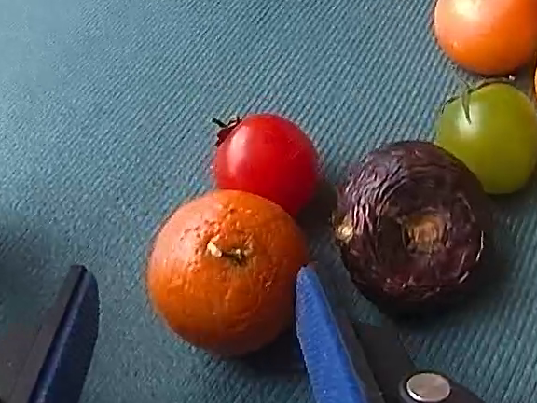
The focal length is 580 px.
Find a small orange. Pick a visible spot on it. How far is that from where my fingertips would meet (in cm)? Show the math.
Where the fingertips would meet: pixel (200, 290), depth ~ 12.9 cm
Small orange: pixel (230, 251), depth ~ 12.6 cm
Forward = object depth - fingertip depth = 12.6 - 12.9 = -0.3 cm
Right of the fingertips ~ 0.7 cm
Down from the fingertips ~ -1.0 cm
Straight-line distance = sqrt(forward**2 + right**2 + down**2) = sqrt((-0.3)**2 + 0.7**2 + (-1.0)**2) = 1.3 cm
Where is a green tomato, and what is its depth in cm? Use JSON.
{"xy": [489, 125], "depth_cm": 13.7}
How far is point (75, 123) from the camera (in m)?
0.206
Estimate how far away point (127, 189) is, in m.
0.183
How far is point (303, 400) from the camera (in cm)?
12.8
